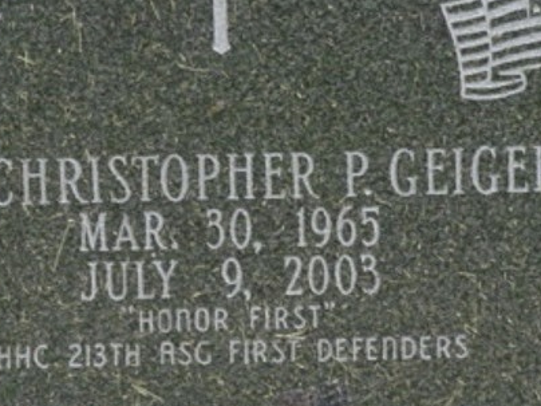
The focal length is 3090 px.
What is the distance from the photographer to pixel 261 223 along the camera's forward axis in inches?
196

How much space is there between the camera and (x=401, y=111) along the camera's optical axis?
4.94 metres

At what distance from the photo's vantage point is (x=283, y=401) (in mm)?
5063

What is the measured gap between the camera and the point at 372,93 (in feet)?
16.2

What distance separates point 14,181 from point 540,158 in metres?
0.84

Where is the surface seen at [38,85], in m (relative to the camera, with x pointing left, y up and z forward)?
(0.37, 0.19, 4.91)

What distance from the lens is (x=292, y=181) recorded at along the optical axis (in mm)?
4968

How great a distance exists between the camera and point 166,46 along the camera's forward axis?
489cm

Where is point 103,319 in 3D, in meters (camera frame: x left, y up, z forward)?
(0.27, -0.19, 5.02)

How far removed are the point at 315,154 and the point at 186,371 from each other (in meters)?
0.42

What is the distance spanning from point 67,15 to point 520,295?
0.86 meters

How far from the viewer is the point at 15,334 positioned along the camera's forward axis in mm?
5013

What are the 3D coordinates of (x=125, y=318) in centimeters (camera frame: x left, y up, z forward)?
(24, -19, 503)

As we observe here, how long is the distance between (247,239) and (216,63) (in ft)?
0.97

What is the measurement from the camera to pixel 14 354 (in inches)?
198

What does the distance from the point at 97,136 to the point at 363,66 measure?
1.44 ft

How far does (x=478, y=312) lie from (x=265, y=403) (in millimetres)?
380

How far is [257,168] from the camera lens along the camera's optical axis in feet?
16.3
